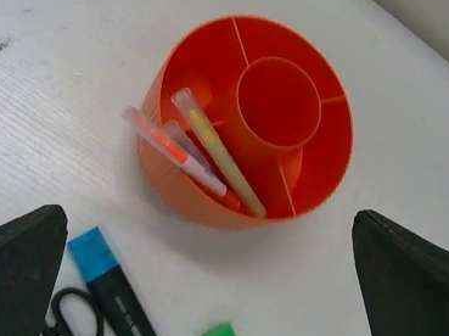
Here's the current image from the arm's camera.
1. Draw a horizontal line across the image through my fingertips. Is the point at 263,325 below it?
yes
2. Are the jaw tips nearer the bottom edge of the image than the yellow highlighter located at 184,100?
yes
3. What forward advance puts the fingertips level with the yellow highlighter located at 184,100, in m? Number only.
0.128
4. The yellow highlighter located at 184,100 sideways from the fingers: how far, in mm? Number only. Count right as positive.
-19
